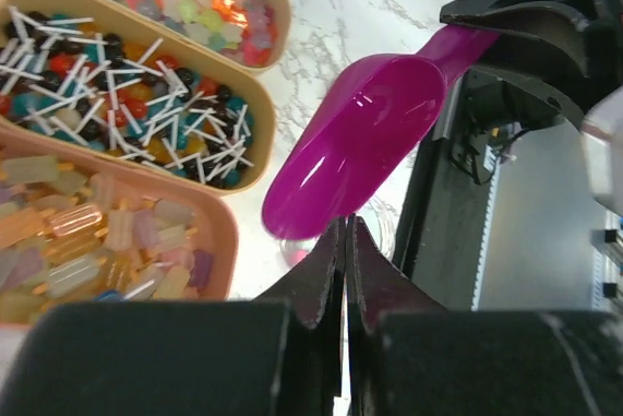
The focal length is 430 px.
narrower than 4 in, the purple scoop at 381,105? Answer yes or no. Yes
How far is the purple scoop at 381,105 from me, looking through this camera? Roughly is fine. 9 in
